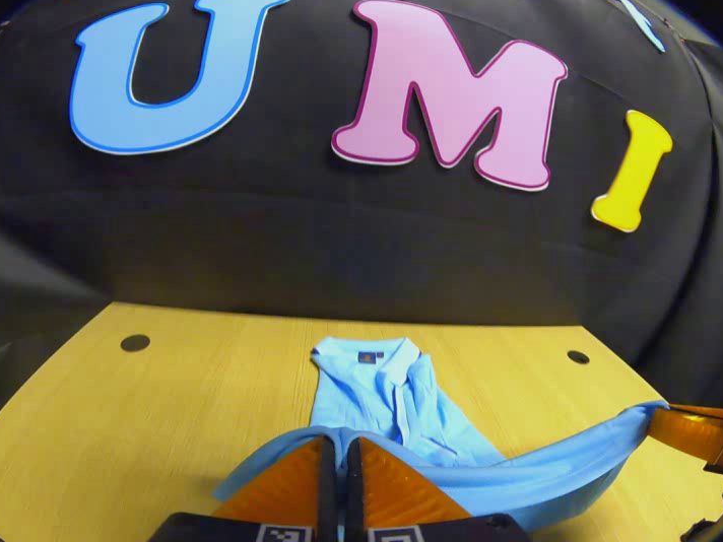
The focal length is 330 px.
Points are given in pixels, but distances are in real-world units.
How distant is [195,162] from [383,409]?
17.09 inches

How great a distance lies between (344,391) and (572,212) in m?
0.511

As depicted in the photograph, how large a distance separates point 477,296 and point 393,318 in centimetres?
16.2

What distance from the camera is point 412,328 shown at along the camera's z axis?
0.584 metres

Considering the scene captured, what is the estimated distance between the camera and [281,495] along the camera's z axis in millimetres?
79

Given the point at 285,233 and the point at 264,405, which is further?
the point at 285,233

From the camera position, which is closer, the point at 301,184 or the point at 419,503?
the point at 419,503

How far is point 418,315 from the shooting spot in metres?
0.570

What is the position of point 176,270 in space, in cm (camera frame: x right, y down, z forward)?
(-30.1, -0.6, 46.9)

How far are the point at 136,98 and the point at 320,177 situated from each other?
11.48 inches

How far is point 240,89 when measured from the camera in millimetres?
327

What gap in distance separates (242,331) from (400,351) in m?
0.265

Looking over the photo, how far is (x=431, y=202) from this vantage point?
0.456 meters

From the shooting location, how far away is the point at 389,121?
1.252 feet

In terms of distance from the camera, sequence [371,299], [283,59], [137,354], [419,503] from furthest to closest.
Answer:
[371,299] → [137,354] → [283,59] → [419,503]

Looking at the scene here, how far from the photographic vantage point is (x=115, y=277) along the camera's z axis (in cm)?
45.2

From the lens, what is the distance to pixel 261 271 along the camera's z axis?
0.495 metres

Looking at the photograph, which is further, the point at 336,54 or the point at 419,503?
the point at 336,54

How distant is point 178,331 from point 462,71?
0.632 meters

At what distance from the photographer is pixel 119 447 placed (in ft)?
0.755

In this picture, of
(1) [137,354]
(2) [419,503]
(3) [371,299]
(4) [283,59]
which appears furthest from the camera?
(3) [371,299]

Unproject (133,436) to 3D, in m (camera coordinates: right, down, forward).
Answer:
(-0.255, 0.206, 0.252)

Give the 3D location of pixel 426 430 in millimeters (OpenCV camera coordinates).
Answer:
(78, 206, 326)
